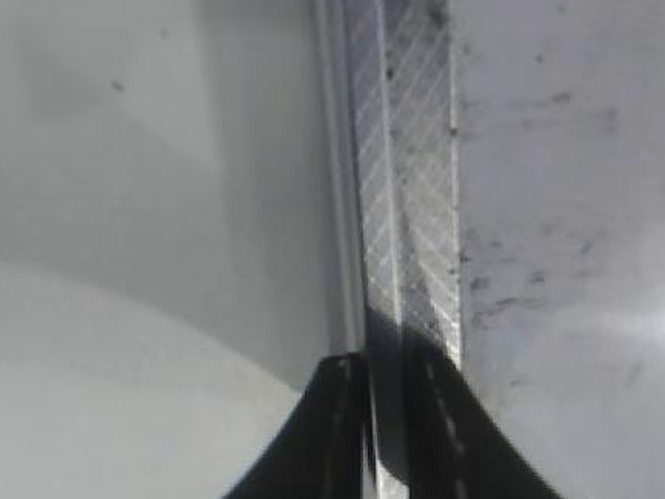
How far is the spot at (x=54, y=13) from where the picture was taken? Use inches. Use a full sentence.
In camera coordinates, the spot at (x=54, y=13) has a depth of 3.9 in.
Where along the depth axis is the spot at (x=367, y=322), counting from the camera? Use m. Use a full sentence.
The distance between the lens and the spot at (x=367, y=322) is 0.115 m.
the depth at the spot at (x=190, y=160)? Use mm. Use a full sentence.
From the viewpoint of this photo, the spot at (x=190, y=160) is 110 mm away.
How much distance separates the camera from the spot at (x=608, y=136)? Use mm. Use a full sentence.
The z-distance from the camera to the spot at (x=608, y=136) is 113 mm.
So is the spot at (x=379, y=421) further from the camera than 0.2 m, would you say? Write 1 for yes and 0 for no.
0
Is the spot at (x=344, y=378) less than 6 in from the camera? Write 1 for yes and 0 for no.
1
